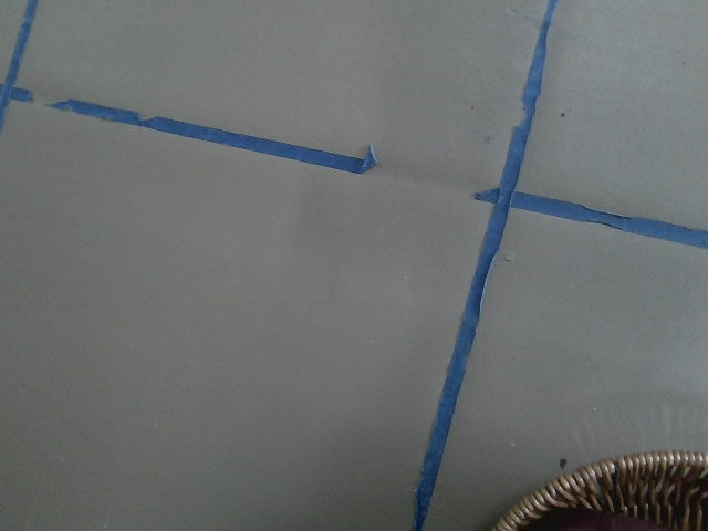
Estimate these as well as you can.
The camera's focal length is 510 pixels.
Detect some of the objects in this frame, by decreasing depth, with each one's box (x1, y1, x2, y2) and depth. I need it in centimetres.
- blue tape strip: [0, 0, 39, 132], 41.1 cm
- blue tape strip: [0, 84, 34, 103], 40.7 cm
- blue tape strip: [46, 100, 378, 174], 36.8 cm
- blue tape strip: [414, 0, 558, 531], 31.5 cm
- blue tape strip: [476, 189, 708, 249], 29.9 cm
- brown wicker basket: [493, 451, 708, 531], 26.9 cm

